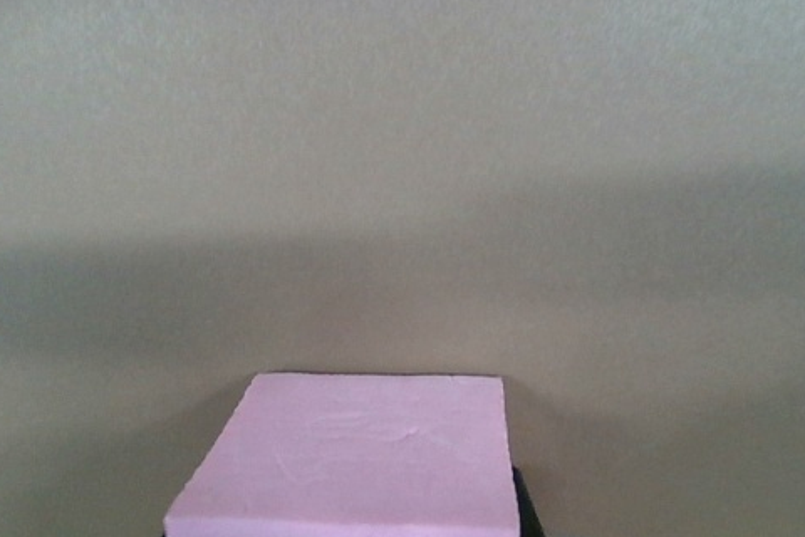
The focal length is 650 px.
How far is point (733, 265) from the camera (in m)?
0.159
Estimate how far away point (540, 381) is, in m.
0.169
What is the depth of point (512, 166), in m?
0.158
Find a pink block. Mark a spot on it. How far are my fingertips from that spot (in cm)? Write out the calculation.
Where the fingertips would meet: at (367, 494), depth: about 16.4 cm
Pink block: at (344, 524), depth: about 10.9 cm
Forward = object depth - fingertip depth = 10.9 - 16.4 = -5.5 cm
Right of the fingertips: about 0.0 cm
Down from the fingertips: about -1.5 cm
Distance = sqrt(forward^2 + right^2 + down^2) = sqrt((-5.5)^2 + 0.0^2 + (-1.5)^2) = 5.7 cm
